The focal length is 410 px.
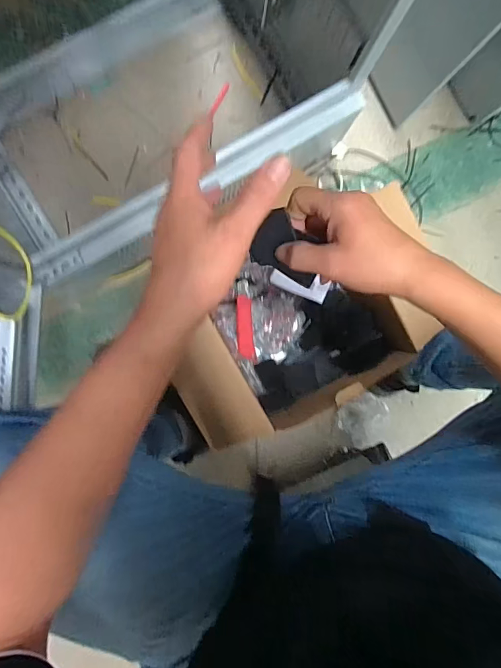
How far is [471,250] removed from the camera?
34.17 inches

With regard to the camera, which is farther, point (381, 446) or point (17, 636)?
point (381, 446)

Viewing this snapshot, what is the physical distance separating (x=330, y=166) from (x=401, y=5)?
36.1cm

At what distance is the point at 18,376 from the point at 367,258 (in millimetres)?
471

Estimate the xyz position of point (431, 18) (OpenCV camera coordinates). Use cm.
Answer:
(28.5, -49.6, 64.9)

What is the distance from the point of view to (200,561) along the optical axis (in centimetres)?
40.5

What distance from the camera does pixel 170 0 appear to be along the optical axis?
74.7cm

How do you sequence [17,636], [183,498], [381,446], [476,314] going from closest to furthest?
[17,636] → [476,314] → [183,498] → [381,446]

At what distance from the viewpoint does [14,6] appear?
77.4cm

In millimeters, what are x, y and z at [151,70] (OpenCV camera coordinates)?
(-188, -501, 782)

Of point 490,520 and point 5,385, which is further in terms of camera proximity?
point 5,385

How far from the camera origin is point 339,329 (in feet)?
2.44

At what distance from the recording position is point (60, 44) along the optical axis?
2.478 ft

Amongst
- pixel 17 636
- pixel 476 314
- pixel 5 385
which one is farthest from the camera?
pixel 5 385

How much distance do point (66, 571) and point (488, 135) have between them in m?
1.01

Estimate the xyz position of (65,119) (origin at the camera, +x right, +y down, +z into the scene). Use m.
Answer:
(-0.356, -0.412, 0.788)

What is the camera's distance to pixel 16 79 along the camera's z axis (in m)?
0.76

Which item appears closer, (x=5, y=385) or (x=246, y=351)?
(x=5, y=385)

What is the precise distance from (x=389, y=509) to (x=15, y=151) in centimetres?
86.5

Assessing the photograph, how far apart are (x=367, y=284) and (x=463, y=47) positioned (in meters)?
0.54

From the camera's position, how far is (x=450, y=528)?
458mm

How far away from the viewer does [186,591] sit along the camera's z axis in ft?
1.29

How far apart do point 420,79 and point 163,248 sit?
68.4cm
